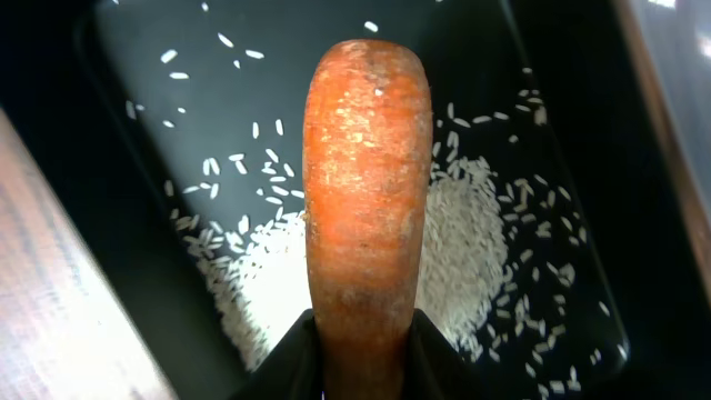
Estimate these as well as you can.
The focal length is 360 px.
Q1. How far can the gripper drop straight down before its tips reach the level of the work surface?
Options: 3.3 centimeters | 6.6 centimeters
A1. 6.6 centimeters

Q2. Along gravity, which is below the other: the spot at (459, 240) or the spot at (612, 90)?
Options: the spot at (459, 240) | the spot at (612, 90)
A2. the spot at (459, 240)

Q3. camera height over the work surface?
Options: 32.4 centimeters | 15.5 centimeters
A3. 15.5 centimeters

